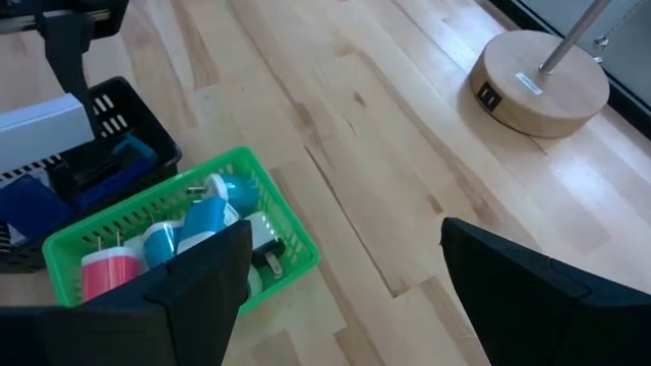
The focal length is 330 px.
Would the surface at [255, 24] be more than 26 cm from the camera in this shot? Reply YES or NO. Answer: YES
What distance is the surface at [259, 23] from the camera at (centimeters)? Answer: 42.4 cm
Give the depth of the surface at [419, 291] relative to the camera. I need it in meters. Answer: 0.275 m
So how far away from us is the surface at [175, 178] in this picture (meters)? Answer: 0.247 m
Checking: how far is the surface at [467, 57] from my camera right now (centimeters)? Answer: 42.0 cm
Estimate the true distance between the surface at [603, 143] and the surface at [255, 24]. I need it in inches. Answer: 17.1 in
